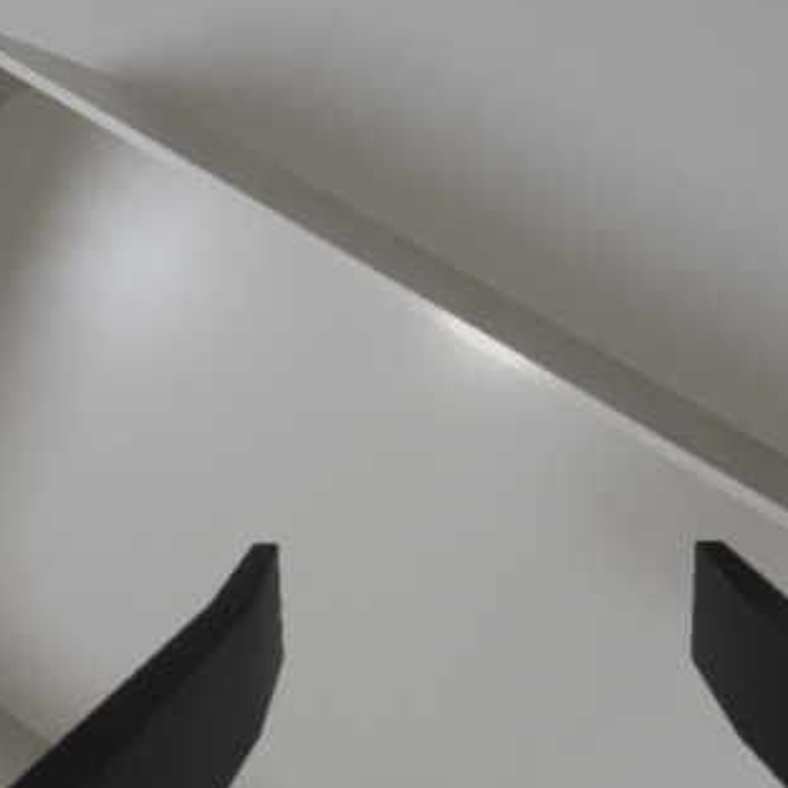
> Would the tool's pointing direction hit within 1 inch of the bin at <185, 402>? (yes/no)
no
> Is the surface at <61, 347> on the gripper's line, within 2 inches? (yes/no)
no
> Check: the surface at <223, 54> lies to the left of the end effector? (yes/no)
yes
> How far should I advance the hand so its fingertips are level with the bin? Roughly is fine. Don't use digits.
four inches
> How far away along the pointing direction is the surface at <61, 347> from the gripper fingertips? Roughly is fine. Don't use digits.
four inches
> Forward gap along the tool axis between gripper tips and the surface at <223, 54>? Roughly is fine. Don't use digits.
four inches
